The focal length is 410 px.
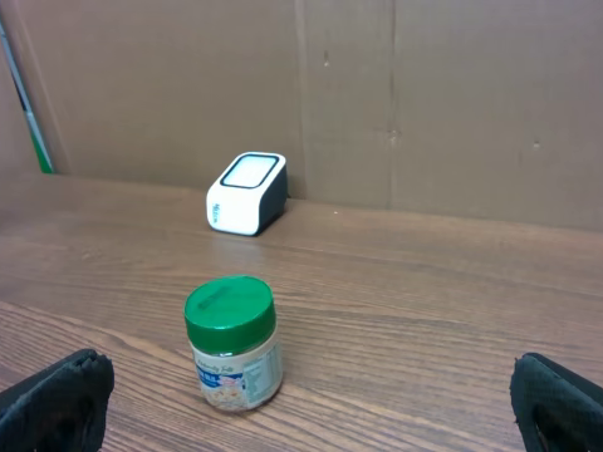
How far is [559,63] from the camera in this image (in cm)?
47.4

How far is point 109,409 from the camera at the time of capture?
32.6cm

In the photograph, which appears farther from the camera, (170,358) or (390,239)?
(390,239)

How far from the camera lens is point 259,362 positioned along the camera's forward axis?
0.296m

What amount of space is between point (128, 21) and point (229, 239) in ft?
1.504

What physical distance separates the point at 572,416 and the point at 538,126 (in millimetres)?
536

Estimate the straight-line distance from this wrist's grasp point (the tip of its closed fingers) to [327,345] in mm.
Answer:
288

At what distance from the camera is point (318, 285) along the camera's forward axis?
1.514ft

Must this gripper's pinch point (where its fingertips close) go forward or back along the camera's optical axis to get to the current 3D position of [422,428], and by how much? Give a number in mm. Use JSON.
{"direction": "forward", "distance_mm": 192}

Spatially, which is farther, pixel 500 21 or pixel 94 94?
pixel 94 94

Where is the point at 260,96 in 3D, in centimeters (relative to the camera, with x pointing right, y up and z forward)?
(-6.6, 21.3, 66.8)

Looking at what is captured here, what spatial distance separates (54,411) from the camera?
78 mm

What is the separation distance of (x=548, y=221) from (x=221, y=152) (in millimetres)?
545

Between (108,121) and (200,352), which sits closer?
(200,352)

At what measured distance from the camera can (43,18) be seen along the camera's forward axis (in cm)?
83.0

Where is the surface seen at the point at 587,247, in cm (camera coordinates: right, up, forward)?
(35.9, -2.8, 49.2)

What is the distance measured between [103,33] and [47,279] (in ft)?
1.645

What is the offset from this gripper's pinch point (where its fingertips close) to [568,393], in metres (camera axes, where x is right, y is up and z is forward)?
(0.045, 0.004, -0.023)

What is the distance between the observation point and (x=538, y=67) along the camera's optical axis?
486 mm

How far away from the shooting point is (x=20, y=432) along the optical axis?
0.070 m

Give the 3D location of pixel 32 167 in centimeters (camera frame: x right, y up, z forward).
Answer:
(-68.6, 14.9, 106.2)

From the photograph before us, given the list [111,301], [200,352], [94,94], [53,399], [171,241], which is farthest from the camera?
[94,94]

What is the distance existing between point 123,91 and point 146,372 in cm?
63.5

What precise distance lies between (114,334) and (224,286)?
0.536 feet

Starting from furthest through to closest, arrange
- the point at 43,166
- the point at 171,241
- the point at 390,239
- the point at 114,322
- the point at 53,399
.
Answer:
the point at 43,166 → the point at 171,241 → the point at 390,239 → the point at 114,322 → the point at 53,399

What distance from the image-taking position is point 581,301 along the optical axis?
400mm

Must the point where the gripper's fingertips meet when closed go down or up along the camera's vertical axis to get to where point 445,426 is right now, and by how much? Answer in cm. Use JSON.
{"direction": "down", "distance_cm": 11.0}
